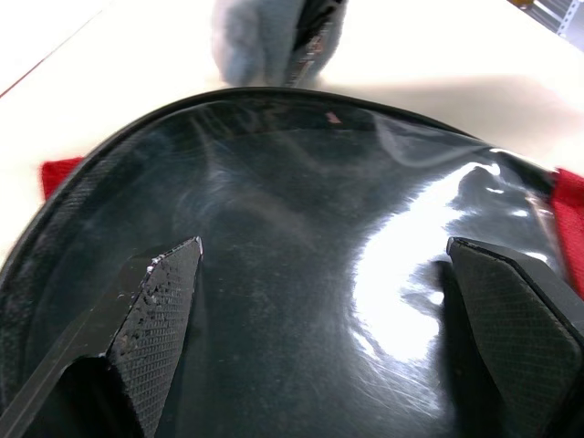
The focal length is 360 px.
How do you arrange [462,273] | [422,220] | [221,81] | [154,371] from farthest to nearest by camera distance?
[221,81]
[422,220]
[462,273]
[154,371]

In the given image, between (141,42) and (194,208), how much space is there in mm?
159

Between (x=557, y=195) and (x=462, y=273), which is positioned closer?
(x=462, y=273)

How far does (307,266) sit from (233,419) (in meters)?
0.044

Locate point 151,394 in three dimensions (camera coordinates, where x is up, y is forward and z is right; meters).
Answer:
(-0.032, 0.066, -0.026)

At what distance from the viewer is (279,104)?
0.145m

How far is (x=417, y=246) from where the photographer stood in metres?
0.110

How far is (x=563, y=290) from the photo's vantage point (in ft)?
0.217

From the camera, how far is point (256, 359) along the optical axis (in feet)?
0.293

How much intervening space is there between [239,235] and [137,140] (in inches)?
1.84

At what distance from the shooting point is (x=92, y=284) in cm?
9.7

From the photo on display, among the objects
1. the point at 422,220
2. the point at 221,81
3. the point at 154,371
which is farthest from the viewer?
the point at 221,81

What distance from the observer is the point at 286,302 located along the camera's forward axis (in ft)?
0.324

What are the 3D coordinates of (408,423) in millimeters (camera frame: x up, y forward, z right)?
(-47, 82, 27)

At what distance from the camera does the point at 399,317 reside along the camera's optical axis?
0.318 ft

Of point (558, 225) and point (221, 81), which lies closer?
point (558, 225)

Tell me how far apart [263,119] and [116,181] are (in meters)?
0.060

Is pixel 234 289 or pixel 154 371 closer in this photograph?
pixel 154 371

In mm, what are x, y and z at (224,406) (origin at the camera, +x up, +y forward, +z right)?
(-43, 83, -15)

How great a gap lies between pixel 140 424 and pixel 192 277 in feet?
0.128

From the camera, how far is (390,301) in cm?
10.0

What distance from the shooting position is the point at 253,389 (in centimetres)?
8.5

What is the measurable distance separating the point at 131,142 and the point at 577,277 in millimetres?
144
